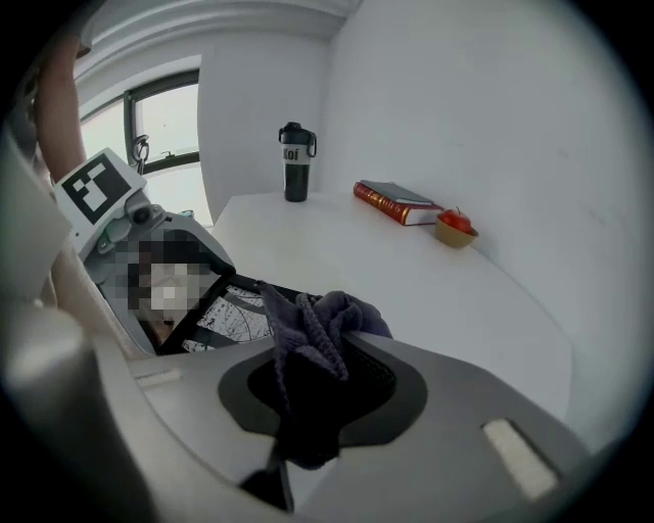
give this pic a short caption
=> robot gripper at a white table
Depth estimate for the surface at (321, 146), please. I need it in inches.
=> 46.8
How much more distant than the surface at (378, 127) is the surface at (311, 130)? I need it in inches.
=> 22.7
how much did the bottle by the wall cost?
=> can't tell the price from a photo
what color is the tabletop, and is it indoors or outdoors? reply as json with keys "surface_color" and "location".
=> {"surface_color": "white", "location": "indoors"}
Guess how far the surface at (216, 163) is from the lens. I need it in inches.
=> 43.3
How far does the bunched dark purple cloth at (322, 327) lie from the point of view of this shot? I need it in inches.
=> 3.8
